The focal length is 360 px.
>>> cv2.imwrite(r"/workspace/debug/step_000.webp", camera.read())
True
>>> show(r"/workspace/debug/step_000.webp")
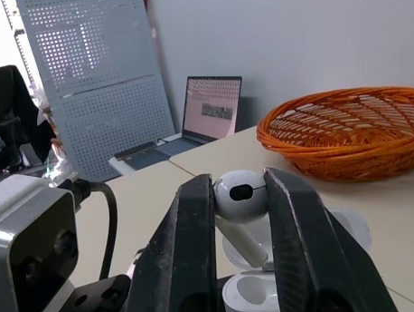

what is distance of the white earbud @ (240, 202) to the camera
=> Roughly 9.9 cm
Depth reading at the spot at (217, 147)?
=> Roughly 75.7 cm
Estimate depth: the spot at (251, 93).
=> Roughly 109.3 cm
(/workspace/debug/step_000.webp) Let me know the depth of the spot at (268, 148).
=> Roughly 53.6 cm
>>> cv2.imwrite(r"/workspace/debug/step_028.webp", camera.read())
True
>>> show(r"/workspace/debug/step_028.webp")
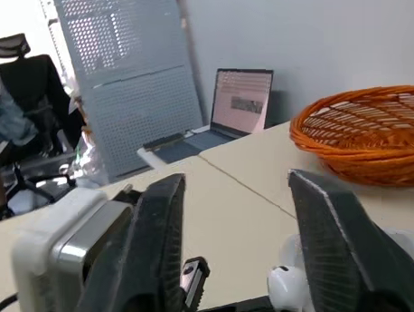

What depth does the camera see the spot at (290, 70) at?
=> Roughly 102.0 cm
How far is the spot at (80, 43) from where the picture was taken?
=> Roughly 146.2 cm
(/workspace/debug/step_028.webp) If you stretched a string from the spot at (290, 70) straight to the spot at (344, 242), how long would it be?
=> Roughly 101.4 cm
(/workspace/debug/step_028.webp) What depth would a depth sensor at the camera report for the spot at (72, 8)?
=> Roughly 141.8 cm
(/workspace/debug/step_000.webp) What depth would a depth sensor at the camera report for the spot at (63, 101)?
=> Roughly 150.1 cm
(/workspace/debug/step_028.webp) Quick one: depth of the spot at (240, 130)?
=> Roughly 114.9 cm
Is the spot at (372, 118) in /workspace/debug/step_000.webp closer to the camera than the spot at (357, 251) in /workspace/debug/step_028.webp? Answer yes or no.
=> No
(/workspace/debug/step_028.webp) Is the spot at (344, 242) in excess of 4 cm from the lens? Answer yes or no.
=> Yes
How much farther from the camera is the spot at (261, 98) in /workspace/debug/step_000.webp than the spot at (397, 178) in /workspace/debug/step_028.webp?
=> 58.3 cm
